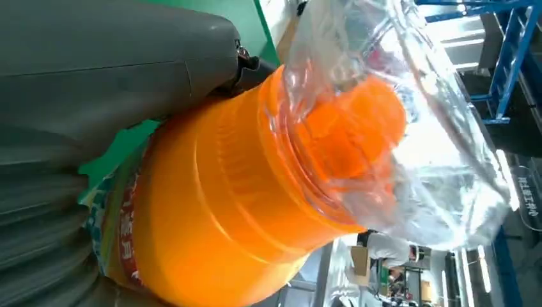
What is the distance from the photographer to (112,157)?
0.994 feet

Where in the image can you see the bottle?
(243, 212)
